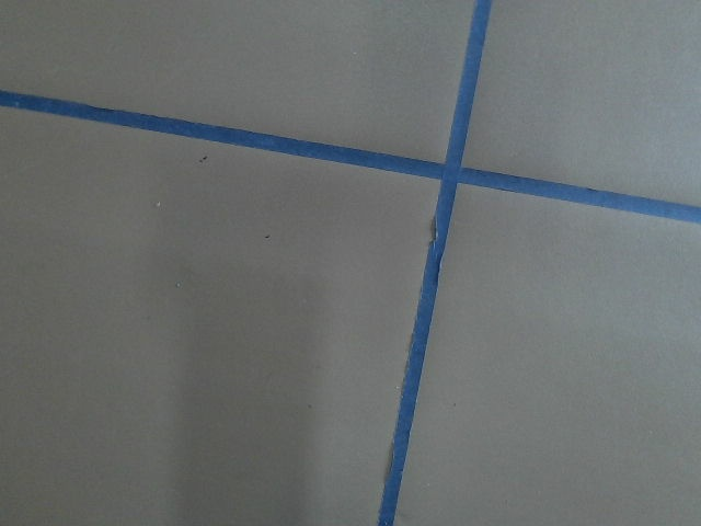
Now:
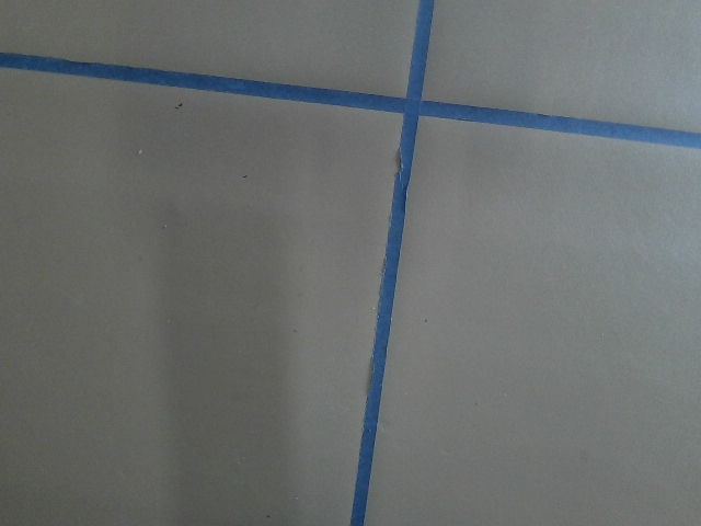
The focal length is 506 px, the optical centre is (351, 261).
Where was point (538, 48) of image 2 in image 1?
[589, 119]
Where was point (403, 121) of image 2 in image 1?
[440, 187]
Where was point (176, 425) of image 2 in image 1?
[173, 503]
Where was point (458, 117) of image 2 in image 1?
[500, 187]
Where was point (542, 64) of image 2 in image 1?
[593, 136]
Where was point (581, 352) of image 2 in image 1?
[625, 450]
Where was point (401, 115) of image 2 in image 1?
[438, 182]
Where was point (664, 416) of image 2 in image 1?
out of view
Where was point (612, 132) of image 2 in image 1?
[667, 211]
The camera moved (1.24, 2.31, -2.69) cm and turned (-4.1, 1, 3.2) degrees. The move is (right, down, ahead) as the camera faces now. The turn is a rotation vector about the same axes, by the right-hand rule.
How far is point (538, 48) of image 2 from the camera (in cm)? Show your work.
Match in image 1: (589, 119)
Lens distortion: small
With the camera's turn undone = (589, 119) rotated by (4.1, -1, -3.2) degrees = (574, 67)
Parallax in x = 574 - 538 = 36 px
Pixels from centre = 574 - 351 = 223 px
Depth = (focal length · move right - pixels from centre · move ahead) / parallax = (506 · 1.24 - 223 · (-2.69)) / 36 = (627.44 - (-599.87)) / 36 = 1227.31 / 36 = 34.1 cm
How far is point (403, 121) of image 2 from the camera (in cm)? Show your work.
Match in image 1: (440, 187)
Lens distortion: small
With the camera's turn undone = (440, 187) rotated by (4.1, -1, -3.2) degrees = (427, 145)
Parallax in x = 427 - 403 = 24 px
Pixels from centre = 427 - 351 = 76 px
Depth = (focal length · move right - pixels from centre · move ahead) / parallax = (506 · 1.24 - 76 · (-2.69)) / 24 = (627.44 - (-204.44)) / 24 = 831.88 / 24 = 34.7 cm
